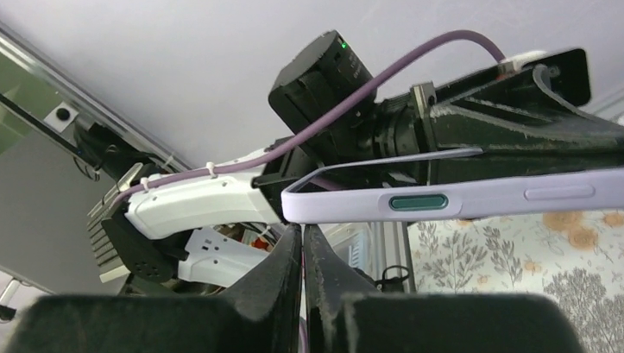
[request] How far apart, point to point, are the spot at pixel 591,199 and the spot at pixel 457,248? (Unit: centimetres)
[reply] 49.6 cm
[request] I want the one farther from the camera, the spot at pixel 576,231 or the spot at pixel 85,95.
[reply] the spot at pixel 85,95
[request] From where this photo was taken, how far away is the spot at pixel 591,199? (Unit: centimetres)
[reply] 11.1 cm
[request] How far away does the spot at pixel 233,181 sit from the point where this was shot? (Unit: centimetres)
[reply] 35.0 cm
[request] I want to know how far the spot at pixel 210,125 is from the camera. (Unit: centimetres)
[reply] 72.4 cm
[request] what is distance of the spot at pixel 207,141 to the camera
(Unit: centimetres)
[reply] 74.8 cm
